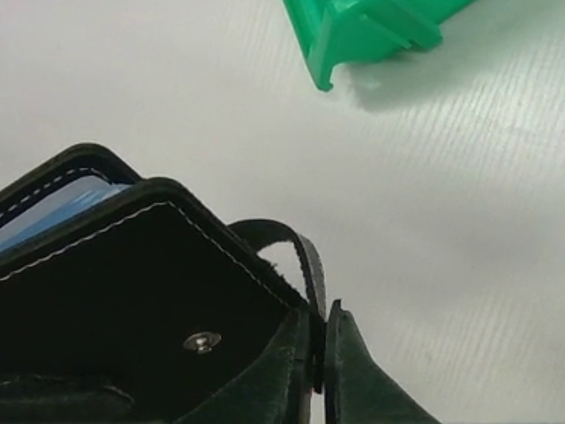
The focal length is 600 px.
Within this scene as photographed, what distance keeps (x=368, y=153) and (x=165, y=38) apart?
0.165m

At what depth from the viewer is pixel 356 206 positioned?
317 millimetres

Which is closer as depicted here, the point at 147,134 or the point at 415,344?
the point at 415,344

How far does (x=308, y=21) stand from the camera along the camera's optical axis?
0.926 ft

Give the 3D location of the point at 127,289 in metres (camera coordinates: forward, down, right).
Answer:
(0.134, 0.017, -0.034)

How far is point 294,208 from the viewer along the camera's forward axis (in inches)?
13.29

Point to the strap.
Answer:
(305, 256)

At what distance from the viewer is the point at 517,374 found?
268 millimetres

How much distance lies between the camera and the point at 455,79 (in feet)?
0.943

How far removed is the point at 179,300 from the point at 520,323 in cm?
18.8

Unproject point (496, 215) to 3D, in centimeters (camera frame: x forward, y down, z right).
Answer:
(27.5, 0.2, 10.2)

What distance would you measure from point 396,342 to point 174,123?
197 mm

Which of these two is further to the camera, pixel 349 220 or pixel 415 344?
pixel 349 220

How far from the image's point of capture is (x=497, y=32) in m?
0.277

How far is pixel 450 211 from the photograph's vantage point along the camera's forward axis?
0.288 m

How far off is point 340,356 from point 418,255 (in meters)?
0.199

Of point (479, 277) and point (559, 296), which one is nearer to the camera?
point (559, 296)

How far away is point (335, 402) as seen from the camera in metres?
0.088
